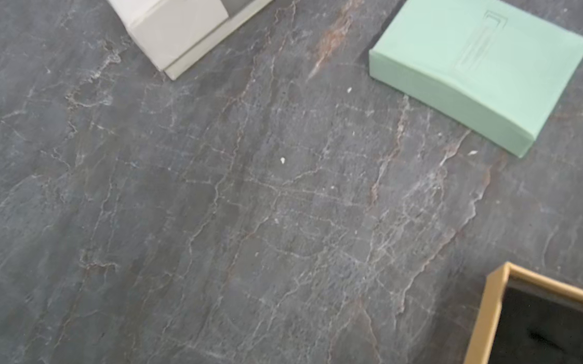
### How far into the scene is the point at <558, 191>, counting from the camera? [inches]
5.3 inches.

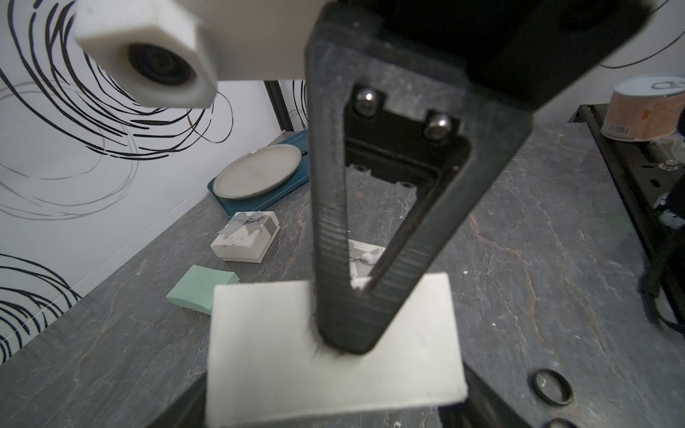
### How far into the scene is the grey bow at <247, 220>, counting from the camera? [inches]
14.9 inches.

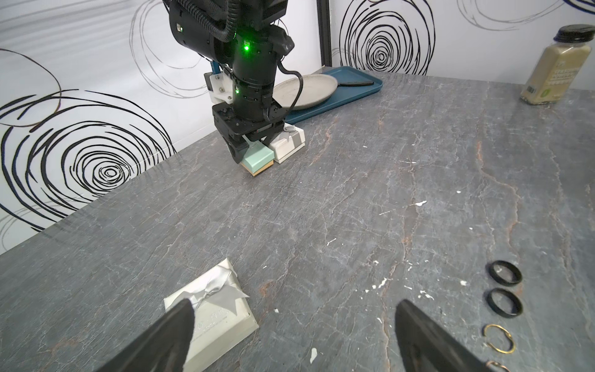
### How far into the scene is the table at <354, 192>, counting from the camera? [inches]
12.8 inches.

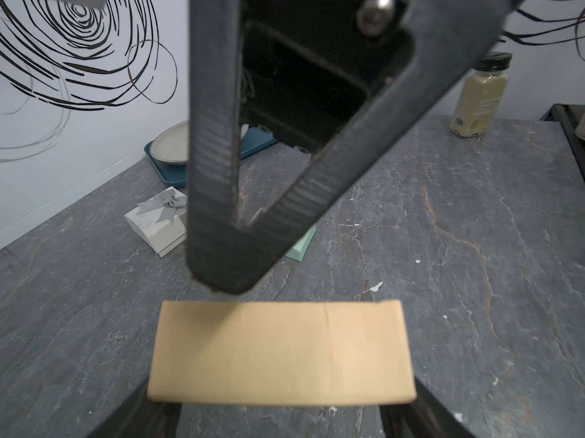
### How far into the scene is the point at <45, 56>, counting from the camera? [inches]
15.2 inches.

